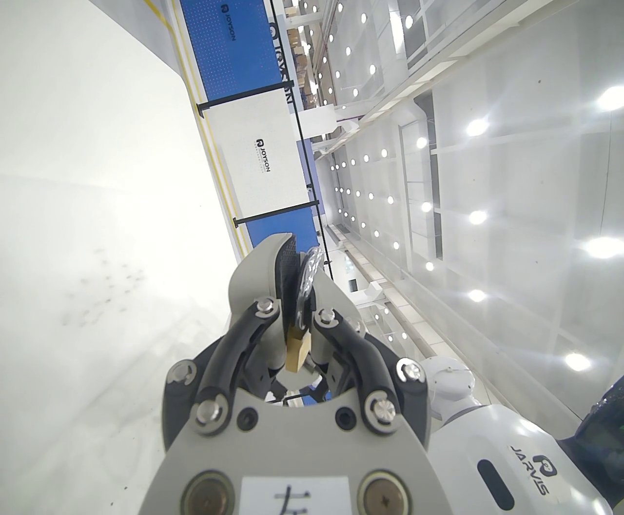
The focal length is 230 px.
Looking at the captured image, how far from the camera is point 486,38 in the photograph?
3633 mm

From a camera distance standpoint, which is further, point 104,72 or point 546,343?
point 546,343

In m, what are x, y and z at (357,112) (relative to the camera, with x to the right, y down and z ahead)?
(1.595, -4.351, 6.900)

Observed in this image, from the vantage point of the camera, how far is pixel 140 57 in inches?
14.92

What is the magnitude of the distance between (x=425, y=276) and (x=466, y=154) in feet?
10.992

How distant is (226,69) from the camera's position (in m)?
2.420

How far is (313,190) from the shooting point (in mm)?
3031

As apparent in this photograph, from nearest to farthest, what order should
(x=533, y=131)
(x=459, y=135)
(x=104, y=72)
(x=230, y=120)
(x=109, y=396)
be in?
(x=109, y=396) < (x=104, y=72) < (x=230, y=120) < (x=533, y=131) < (x=459, y=135)

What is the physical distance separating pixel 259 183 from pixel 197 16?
5.651 feet

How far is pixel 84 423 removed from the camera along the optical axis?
18.5 cm

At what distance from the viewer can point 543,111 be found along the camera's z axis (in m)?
3.455

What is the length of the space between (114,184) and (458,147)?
653.9cm

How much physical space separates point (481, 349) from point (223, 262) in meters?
6.587

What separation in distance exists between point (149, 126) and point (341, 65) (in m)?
9.194

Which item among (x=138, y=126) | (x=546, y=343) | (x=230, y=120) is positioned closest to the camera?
(x=138, y=126)

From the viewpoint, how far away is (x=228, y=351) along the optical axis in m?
0.077

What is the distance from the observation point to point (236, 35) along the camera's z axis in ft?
7.411

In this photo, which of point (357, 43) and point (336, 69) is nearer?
point (357, 43)

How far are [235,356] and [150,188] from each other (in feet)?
1.233

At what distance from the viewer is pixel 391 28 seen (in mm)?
5066

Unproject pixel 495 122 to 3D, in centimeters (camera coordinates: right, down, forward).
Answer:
(366.8, -258.8, 421.9)

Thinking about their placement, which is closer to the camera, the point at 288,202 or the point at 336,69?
the point at 288,202

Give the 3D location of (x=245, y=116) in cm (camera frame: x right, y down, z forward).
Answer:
(-67.0, -162.3, 265.5)
